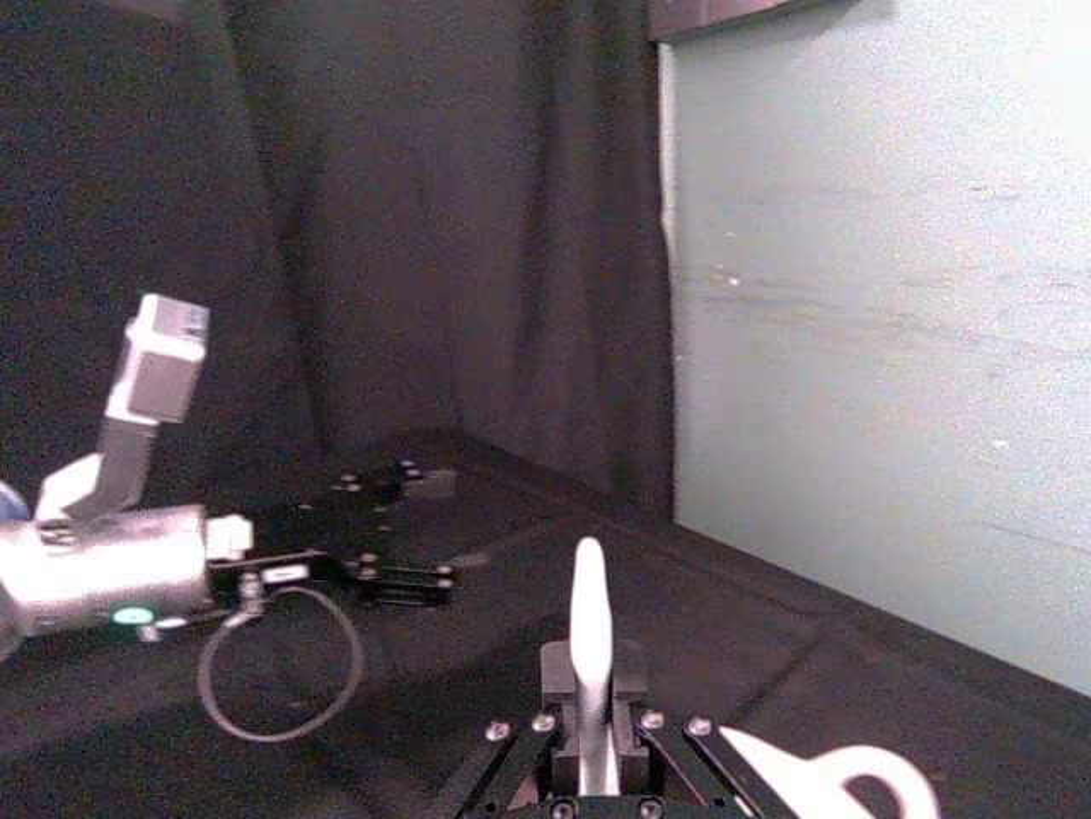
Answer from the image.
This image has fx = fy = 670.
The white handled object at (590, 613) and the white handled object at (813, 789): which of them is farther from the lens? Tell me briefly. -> Looks like the white handled object at (813, 789).
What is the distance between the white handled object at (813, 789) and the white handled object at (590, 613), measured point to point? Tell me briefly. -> I'd say 8.4 inches.
